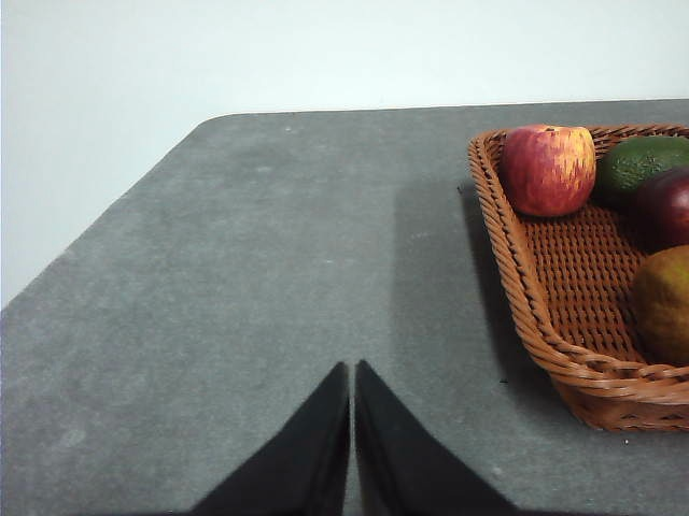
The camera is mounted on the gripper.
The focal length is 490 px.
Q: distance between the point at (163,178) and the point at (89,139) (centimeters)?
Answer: around 31.4 cm
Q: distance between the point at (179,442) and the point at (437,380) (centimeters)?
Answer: around 13.7 cm
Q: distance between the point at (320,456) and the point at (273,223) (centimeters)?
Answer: around 36.0 cm
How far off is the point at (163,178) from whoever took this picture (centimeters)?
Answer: around 53.0 cm
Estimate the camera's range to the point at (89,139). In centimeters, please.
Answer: around 75.4 cm
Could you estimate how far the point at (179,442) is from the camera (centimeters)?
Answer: around 24.4 cm
